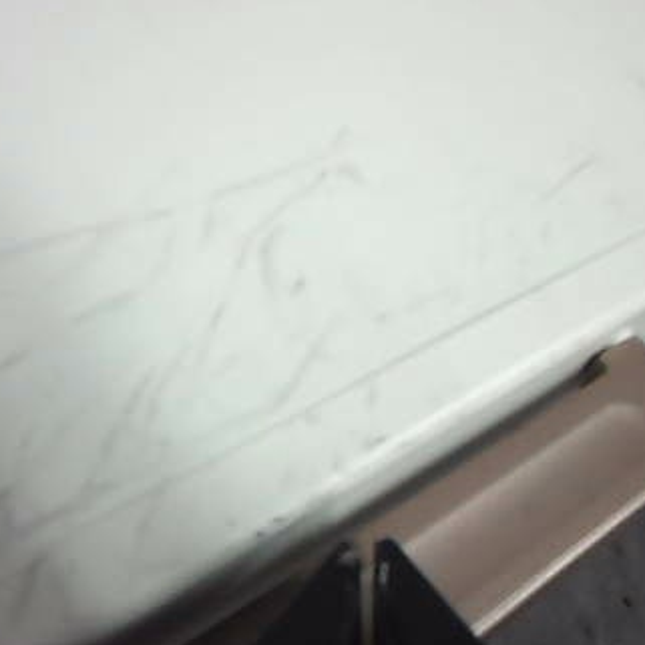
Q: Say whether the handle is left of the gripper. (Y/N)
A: N
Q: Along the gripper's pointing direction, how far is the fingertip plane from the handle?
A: 0.023 m
